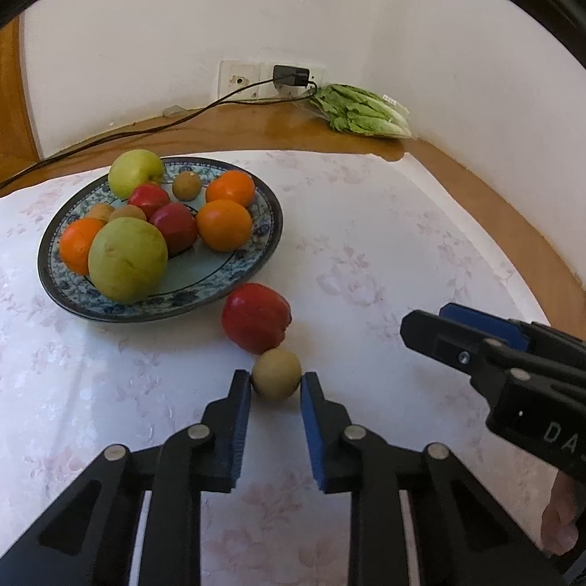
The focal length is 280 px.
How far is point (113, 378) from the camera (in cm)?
12.0
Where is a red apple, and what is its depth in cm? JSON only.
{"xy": [256, 322], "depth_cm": 12.4}
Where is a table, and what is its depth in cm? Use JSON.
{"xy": [374, 279], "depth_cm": 18.6}
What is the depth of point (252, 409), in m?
0.125
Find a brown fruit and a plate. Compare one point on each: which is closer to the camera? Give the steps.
Brown fruit: at (276, 374), depth ≈ 11.4 cm
Plate: at (239, 266), depth ≈ 16.1 cm
Comparison: 11.4 < 16.1
Closer to the camera: brown fruit
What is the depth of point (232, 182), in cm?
17.2
